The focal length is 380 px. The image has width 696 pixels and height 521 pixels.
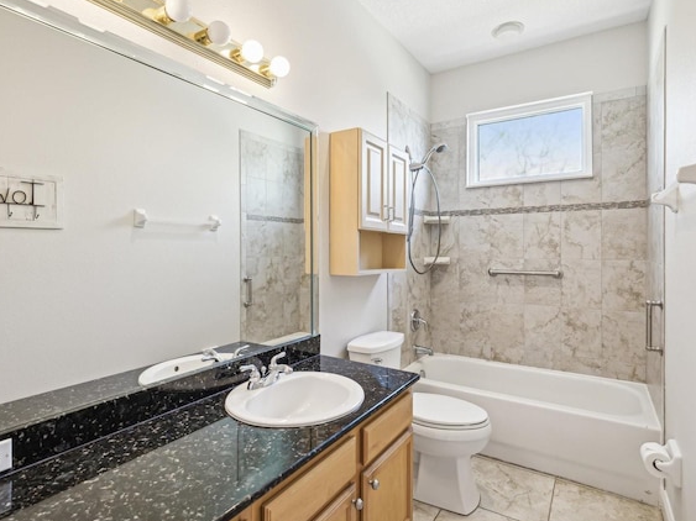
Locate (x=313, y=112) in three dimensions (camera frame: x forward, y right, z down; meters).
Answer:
(2.02, -0.18, -0.77)

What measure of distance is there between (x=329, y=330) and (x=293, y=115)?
1121mm

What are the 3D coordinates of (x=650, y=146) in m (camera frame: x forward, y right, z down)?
(2.38, 1.92, -0.72)

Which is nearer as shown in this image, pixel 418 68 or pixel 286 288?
pixel 286 288

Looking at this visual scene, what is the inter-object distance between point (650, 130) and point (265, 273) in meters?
2.54

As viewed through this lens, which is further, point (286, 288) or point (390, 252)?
point (390, 252)

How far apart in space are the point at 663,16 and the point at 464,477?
8.52 ft

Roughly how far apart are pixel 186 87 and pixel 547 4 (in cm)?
229

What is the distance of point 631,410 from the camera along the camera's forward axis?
2399mm

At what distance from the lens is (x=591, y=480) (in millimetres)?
2121

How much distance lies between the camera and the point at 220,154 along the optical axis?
5.03 ft

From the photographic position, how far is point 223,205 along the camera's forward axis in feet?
5.08

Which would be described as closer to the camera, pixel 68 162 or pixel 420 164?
pixel 68 162

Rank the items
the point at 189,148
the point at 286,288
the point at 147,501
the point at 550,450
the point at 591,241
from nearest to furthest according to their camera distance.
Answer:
the point at 147,501, the point at 189,148, the point at 286,288, the point at 550,450, the point at 591,241

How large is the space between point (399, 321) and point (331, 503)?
5.69 ft

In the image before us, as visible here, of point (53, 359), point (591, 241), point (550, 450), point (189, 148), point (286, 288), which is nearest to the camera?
point (53, 359)

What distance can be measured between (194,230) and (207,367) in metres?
0.51

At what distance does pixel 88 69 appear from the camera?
1.14m

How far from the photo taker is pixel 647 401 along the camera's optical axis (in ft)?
7.51

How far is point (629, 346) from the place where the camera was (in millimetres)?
2571

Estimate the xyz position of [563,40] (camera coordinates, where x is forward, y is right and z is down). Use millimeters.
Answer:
(2785, 1583, -1621)

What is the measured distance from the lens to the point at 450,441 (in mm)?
1903

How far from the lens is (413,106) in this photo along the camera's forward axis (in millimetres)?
3061
